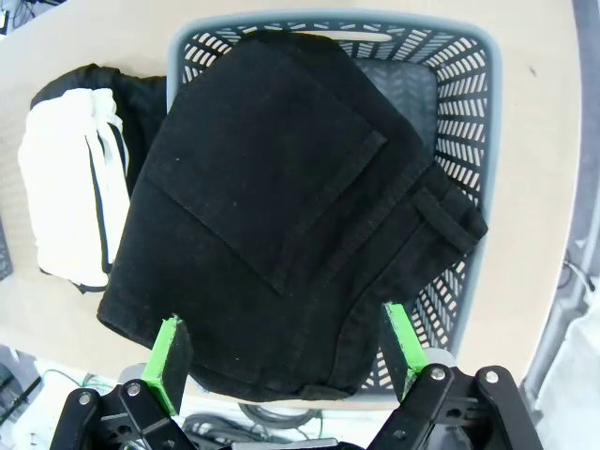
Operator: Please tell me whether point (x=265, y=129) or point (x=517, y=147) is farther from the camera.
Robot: Point (x=517, y=147)
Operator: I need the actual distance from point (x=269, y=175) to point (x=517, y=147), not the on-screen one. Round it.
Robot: 11 inches
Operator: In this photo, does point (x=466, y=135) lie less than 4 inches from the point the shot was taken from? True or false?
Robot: False
